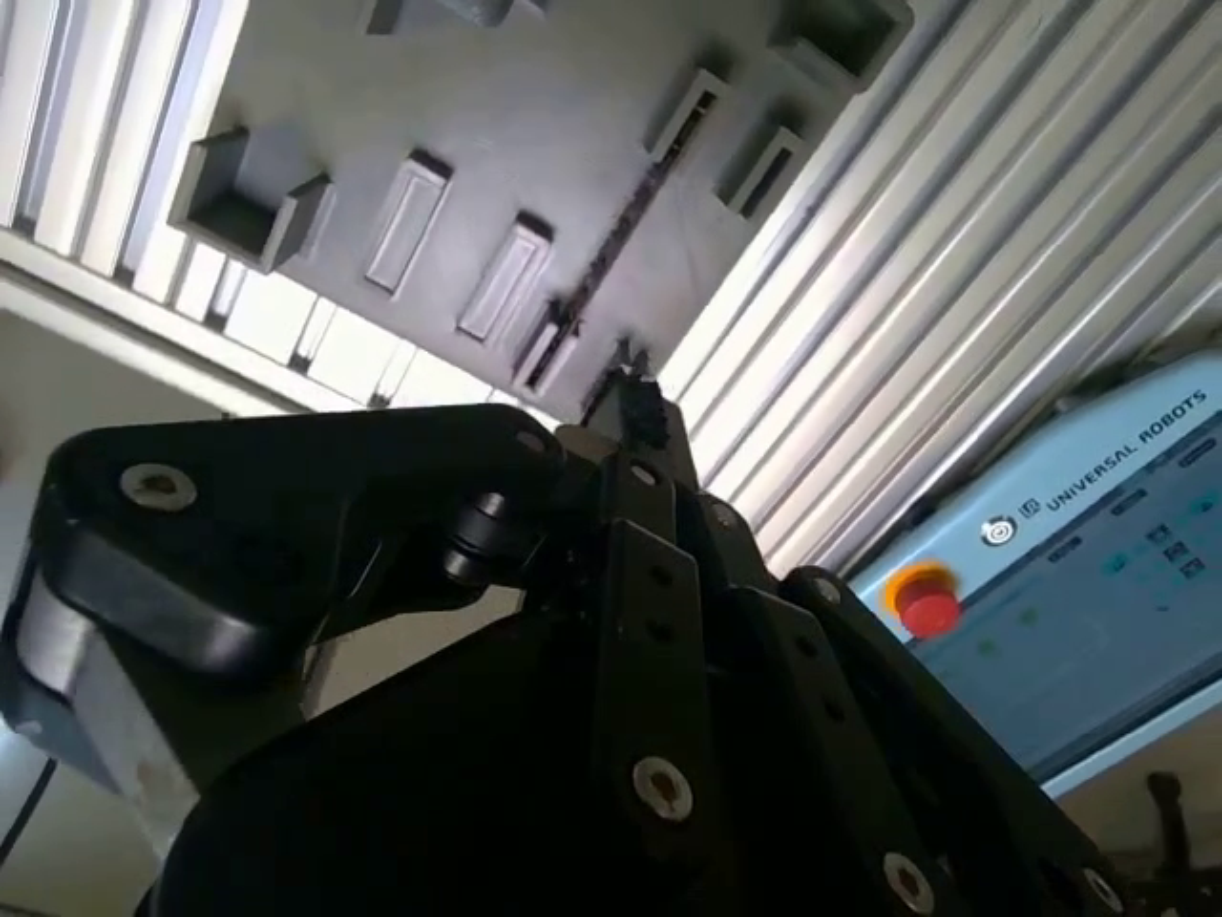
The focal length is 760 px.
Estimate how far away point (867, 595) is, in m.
0.381
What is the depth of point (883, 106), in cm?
29.9
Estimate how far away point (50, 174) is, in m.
0.304
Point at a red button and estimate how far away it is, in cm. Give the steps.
Location: (927, 602)
Opposite edges: (915, 581), (941, 634)
Span in the image = √((941 - 915)² + (634 - 581)²) = 59 px
Actual span ≈ 2.9 cm
Distance = focal length × actual span / span in the image = 760 × 2.9 / 59 = 37.4 cm
